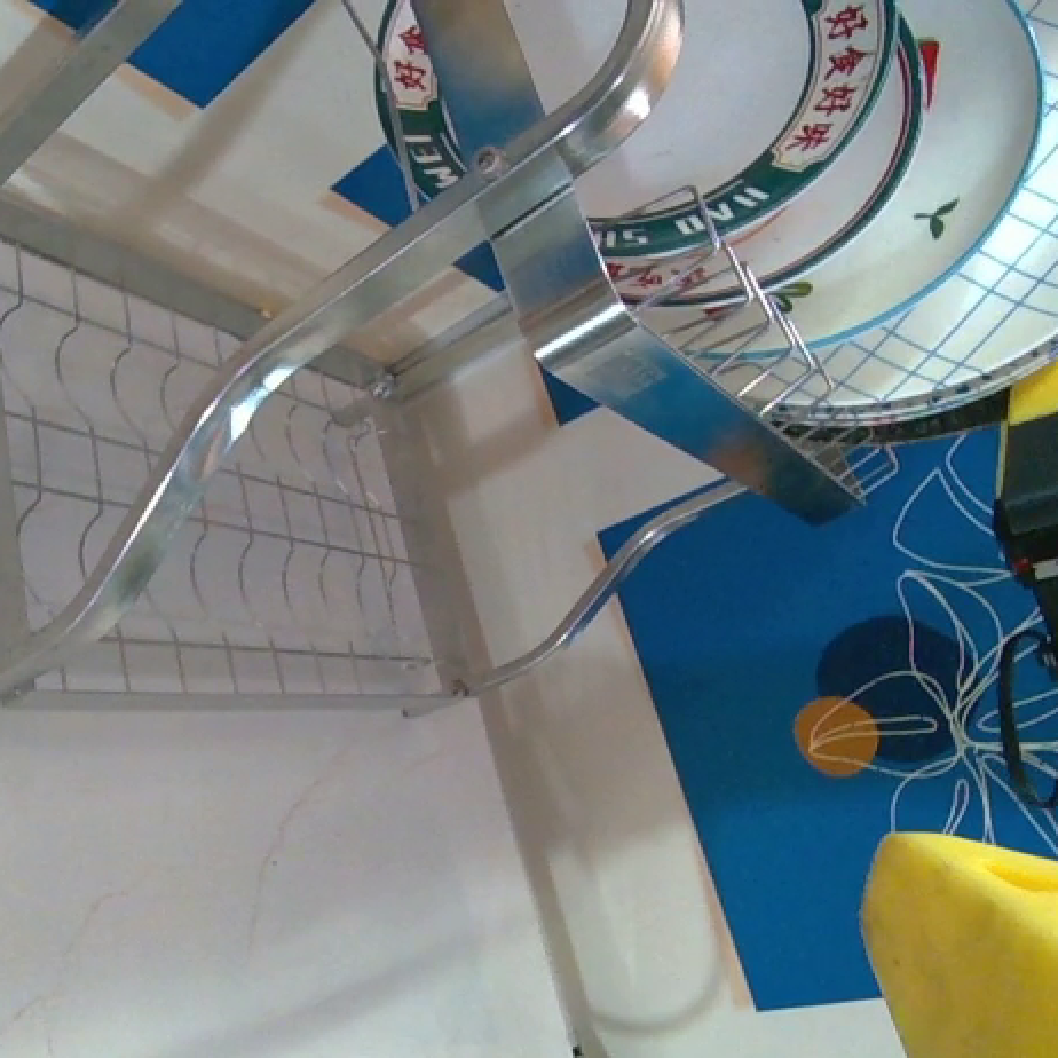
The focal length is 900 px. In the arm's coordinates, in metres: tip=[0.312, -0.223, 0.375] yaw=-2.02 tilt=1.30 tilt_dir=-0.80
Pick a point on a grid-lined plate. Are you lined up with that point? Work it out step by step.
Grid-lined plate: pixel (1049, 273)
Spot straight below the gripper: left of the image
Offset right in the image ~ 0.259 m
Offset up in the image ~ 0.283 m
Image right, in the arm's axes = (cos(yaw), sin(yaw)) = (cos(-2.02), sin(-2.02)) = (-0.434, -0.901)
Image up, in the arm's axes = (-sin(yaw), cos(yaw)) = (0.901, -0.434)
Move = offset right * image right + offset up * image up = 0.259 * (-0.434, -0.901) + 0.283 * (0.901, -0.434) = (0.143, -0.356) m
Goal = tip + move = (0.312, -0.223) + (0.143, -0.356) = (0.455, -0.579) m
Distance to move = sqrt(0.143**2 + (-0.356)**2) = 0.384 m
Lined up (within 0.02 m)? 0.384 >= 0.02, so no
